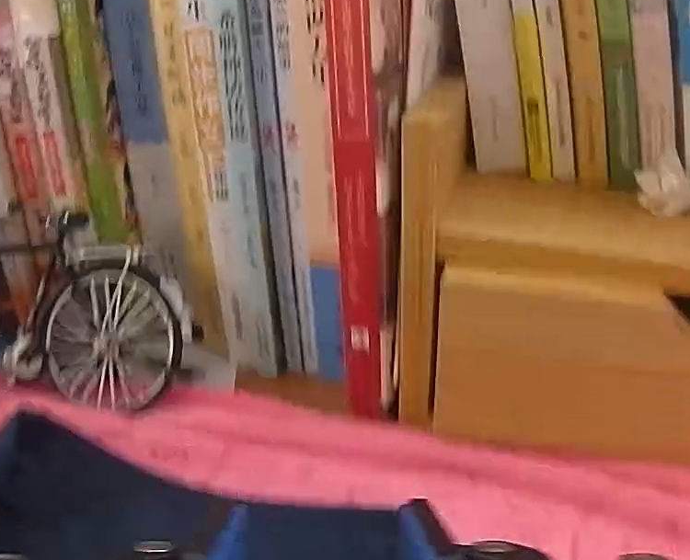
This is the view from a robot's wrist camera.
Operator: Quick one: point x=262, y=412 or point x=406, y=74, which is farther out from the camera?
Robot: point x=262, y=412
Operator: For this image, determine the depth of point x=431, y=243.
Robot: 23.4 centimetres
Operator: Quick one: point x=168, y=506 nearer the lens than point x=258, y=428? True or false?
Robot: true
Operator: Distance of point x=301, y=269 from the lens?
Robot: 28.9 centimetres
Operator: What distance separates point x=576, y=381 from the camera?
Robot: 23.1 centimetres
Operator: I'd like to know the distance between point x=406, y=74 and point x=258, y=428.
Robot: 14.7 centimetres
